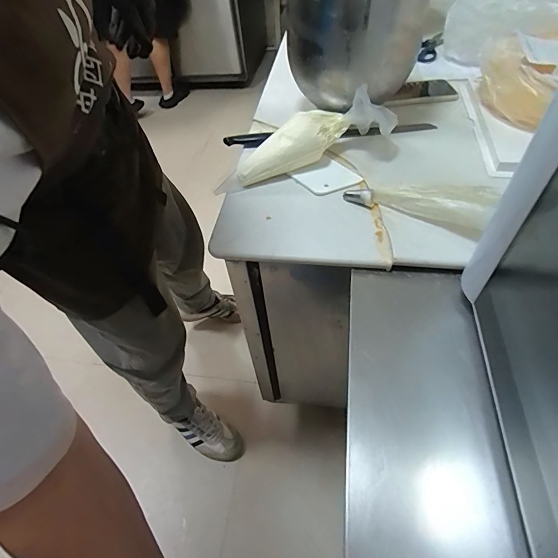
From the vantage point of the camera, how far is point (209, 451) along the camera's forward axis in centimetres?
106.3

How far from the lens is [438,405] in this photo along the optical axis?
344 mm

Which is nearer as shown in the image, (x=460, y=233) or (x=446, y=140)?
(x=460, y=233)

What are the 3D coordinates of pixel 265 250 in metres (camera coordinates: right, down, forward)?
(-0.018, -0.038, 0.475)

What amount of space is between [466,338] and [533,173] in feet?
0.616

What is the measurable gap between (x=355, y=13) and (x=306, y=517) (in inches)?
43.08

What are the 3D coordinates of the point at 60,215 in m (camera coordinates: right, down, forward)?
(-0.304, -0.089, 0.499)

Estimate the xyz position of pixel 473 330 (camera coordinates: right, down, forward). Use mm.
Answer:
(211, 56, 389)

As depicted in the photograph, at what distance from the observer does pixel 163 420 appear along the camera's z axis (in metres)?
1.091

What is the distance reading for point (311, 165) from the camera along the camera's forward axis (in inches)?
22.36

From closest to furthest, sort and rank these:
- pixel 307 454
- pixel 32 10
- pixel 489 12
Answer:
pixel 32 10
pixel 489 12
pixel 307 454

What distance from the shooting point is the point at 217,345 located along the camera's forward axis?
1258 mm

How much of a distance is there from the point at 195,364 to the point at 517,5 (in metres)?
1.207

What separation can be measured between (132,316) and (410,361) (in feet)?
1.570

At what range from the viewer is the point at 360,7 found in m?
0.495

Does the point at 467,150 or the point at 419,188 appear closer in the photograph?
the point at 419,188

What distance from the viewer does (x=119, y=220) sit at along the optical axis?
0.566 m

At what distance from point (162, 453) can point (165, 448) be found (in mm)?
14

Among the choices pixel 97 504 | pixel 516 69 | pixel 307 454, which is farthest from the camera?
pixel 307 454

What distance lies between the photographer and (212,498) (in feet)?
3.261

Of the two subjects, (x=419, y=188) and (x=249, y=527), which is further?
(x=249, y=527)

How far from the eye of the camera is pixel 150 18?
1.827ft

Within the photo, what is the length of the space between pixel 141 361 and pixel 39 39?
0.613 meters
